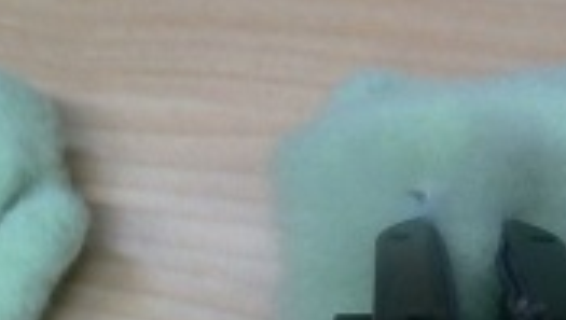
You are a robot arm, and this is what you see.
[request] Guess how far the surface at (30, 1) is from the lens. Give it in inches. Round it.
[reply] 9 inches.
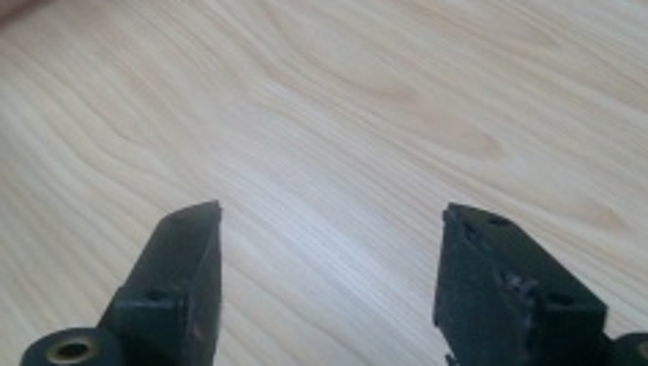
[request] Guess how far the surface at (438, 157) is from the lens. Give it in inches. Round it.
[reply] 9 inches.
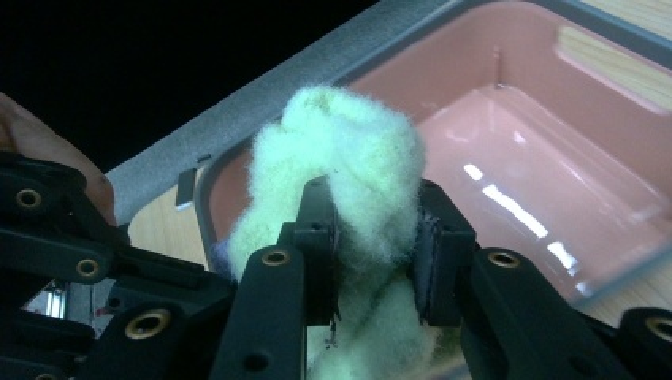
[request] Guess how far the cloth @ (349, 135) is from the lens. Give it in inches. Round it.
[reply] 3 inches.
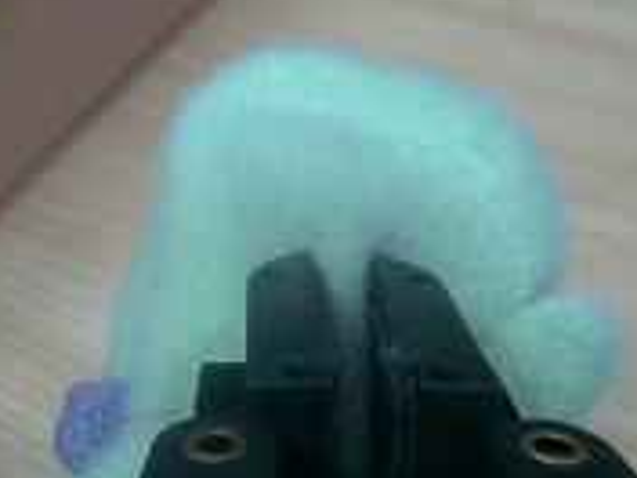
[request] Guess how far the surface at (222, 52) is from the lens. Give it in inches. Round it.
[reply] 12 inches.
